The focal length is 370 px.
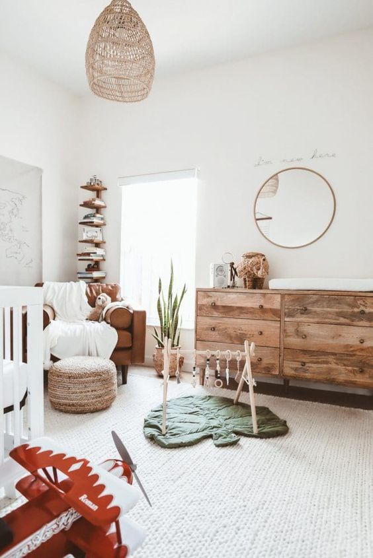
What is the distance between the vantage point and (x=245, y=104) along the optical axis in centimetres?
352

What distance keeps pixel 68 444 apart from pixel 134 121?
3.32 metres

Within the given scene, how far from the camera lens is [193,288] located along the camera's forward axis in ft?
12.3

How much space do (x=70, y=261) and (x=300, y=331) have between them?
9.06 feet

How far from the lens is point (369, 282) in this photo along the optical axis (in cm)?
261

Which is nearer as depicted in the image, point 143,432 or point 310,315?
point 143,432

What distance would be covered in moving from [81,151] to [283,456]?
12.7 feet

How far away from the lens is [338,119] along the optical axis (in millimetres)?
3141

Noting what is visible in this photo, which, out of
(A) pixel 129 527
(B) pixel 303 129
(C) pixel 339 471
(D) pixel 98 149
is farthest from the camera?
(D) pixel 98 149

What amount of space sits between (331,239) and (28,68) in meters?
3.35

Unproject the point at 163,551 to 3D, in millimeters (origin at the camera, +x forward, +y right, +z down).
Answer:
(1271, -80, 934)

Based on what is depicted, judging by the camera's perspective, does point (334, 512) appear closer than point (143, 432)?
Yes

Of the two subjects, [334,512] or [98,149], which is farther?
[98,149]

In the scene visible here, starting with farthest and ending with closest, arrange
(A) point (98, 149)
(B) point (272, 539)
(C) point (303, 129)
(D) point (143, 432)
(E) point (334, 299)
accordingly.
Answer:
(A) point (98, 149) > (C) point (303, 129) > (E) point (334, 299) > (D) point (143, 432) > (B) point (272, 539)

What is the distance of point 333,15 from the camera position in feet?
9.43

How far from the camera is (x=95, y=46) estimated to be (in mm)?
2057

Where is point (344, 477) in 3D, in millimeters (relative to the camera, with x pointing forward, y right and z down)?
(1759, 746, 942)

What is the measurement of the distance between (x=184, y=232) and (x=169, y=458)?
2.36 m

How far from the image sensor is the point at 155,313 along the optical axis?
3.96 metres

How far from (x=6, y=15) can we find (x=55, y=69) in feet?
2.67

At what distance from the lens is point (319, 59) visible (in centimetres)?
320

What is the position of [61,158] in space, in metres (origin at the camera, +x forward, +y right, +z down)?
(4.16, -1.40, -1.35)

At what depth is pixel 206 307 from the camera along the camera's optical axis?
10.2 feet
